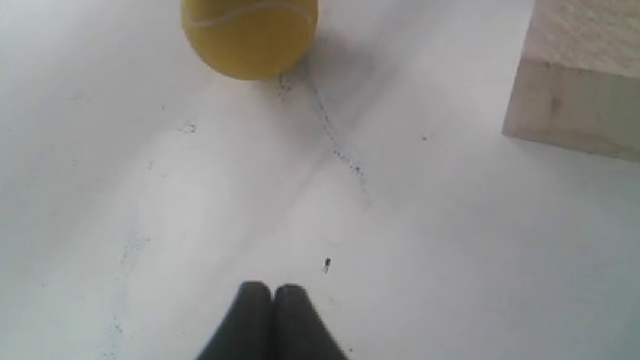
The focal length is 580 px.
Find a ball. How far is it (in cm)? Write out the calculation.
Pixel: (248, 8)
Endpoints: (182, 15), (316, 12)
Size in pixels = sqrt((316 - 182)**2 + (15 - 12)**2) = 134 px
True size ~ 5.6 cm
Depth = focal length * true size / size in pixels = 580 * 5.6 / 134 = 24.2 cm
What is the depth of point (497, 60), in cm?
25.5
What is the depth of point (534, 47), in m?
0.190
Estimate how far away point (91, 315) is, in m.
0.268
